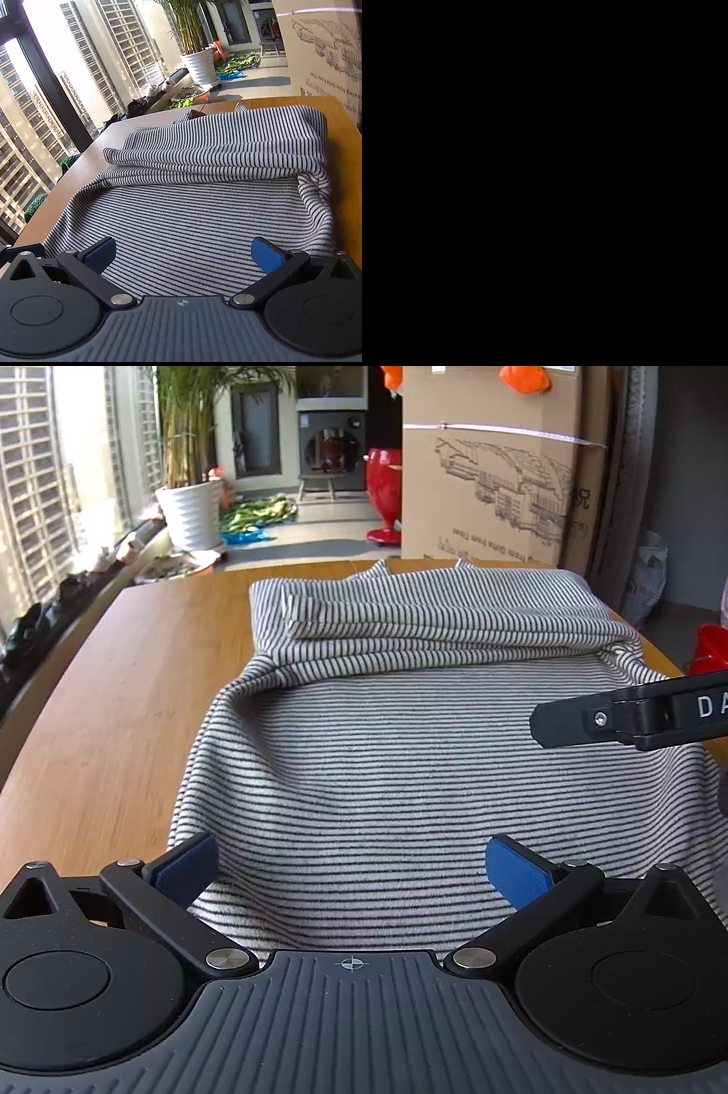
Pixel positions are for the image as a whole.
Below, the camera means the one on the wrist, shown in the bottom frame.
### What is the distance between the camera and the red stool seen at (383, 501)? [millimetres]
Depth: 1935 millimetres.

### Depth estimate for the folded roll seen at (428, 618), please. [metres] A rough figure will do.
0.26 metres.

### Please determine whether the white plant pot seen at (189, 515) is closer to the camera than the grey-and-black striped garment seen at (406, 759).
No.

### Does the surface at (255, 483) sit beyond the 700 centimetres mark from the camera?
No.

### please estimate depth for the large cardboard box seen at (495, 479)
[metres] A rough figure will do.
Approximately 0.70 metres.

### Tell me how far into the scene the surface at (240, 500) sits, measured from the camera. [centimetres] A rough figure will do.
Around 307 centimetres.

